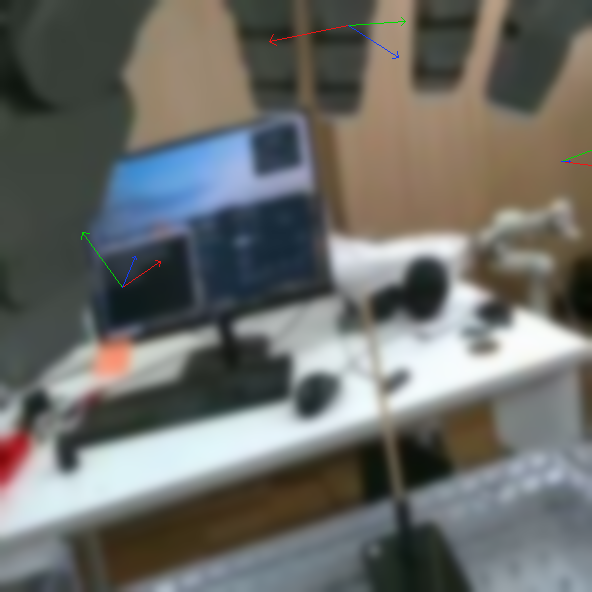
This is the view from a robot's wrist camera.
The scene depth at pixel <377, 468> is 114.7 cm.
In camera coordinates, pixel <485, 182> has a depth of 268.7 cm.
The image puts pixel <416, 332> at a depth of 101.2 cm.
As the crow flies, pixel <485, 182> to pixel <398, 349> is 203.2 cm.
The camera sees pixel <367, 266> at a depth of 113.2 cm.
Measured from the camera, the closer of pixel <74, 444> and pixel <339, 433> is pixel <339, 433>.
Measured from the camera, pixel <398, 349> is 95.1 cm away.
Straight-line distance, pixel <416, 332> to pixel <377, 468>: 29.1 cm.
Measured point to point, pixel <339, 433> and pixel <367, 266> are 45.1 cm apart.
